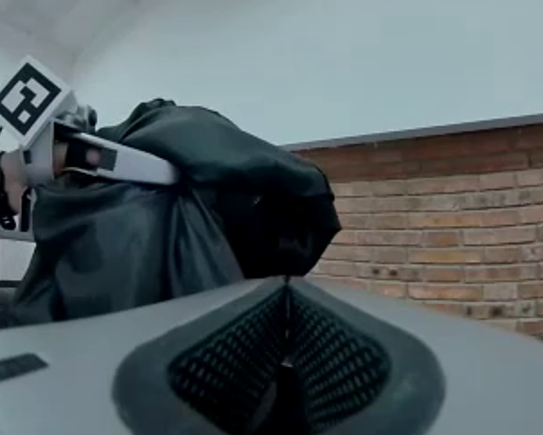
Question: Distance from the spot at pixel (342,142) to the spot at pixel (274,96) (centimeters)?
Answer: 35.4 centimeters

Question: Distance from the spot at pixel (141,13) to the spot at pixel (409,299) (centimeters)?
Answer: 257.6 centimeters

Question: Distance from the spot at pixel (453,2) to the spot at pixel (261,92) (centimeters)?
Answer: 82.5 centimeters

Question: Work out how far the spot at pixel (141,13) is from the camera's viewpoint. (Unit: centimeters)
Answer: 169.4 centimeters

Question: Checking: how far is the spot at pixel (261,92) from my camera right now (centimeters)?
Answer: 105.0 centimeters

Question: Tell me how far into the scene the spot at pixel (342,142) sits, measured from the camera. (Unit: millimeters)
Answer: 898 millimeters

